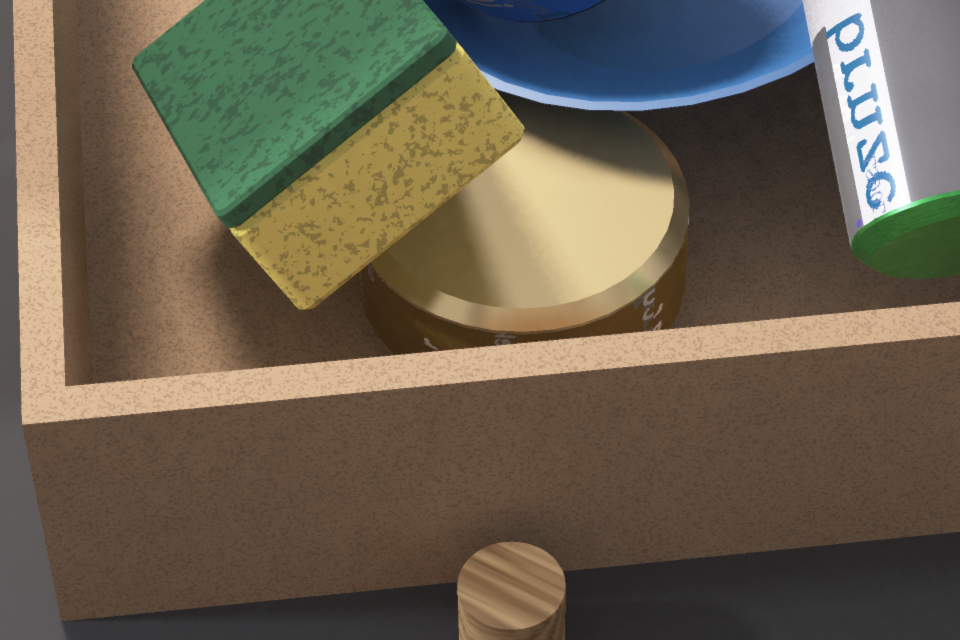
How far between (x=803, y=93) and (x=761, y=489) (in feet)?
0.52

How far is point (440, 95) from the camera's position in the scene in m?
0.71

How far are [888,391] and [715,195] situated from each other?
129mm

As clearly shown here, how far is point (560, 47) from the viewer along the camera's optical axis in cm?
82.2

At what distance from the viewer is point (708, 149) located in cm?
83.3

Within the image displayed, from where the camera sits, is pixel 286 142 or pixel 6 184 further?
pixel 6 184

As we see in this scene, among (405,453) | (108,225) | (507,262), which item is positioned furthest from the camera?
(108,225)

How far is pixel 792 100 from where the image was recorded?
84.4 cm

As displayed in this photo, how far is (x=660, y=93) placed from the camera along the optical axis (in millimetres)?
785

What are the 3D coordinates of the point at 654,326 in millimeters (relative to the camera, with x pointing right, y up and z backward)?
(44, -2, -773)

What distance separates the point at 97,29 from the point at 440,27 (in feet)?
0.60

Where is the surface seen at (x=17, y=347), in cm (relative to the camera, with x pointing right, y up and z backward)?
(-11.9, -0.7, -79.4)

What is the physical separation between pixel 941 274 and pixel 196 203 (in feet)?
0.66

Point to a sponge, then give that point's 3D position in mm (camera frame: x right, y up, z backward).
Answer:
(323, 126), at (-36, 45, -711)

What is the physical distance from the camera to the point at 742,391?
70.0 cm

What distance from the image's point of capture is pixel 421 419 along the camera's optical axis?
69.5cm

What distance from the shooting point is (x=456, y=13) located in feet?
2.70

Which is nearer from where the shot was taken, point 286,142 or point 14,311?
point 286,142
